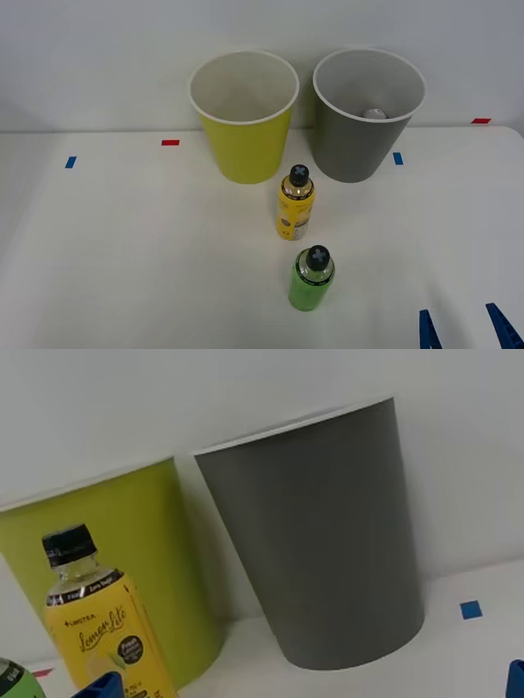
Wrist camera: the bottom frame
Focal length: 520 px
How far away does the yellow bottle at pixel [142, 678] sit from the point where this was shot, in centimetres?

36.4 cm

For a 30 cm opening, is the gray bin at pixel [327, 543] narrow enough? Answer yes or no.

yes

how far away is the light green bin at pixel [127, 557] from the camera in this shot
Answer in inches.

19.1 in

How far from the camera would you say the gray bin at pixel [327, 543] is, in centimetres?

44.9 cm

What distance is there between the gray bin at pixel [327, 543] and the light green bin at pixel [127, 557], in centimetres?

19.0 cm

